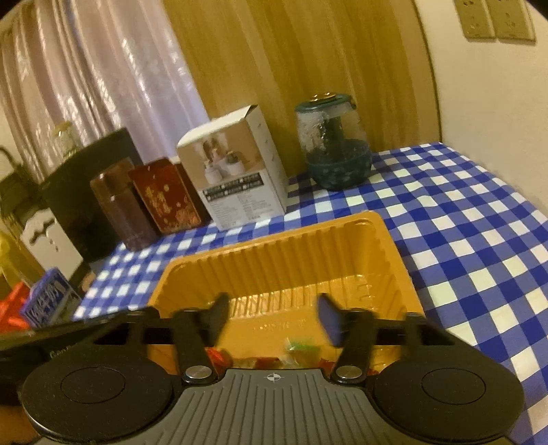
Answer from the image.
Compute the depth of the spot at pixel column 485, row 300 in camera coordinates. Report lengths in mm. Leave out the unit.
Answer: 192
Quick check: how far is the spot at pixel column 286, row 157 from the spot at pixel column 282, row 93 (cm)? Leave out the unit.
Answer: 14.2
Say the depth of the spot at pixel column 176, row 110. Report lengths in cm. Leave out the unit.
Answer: 125.1
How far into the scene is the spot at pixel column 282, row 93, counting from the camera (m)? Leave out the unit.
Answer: 0.461
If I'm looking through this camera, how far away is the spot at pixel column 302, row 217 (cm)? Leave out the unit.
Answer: 42.5
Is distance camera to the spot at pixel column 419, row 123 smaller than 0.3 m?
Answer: Nope
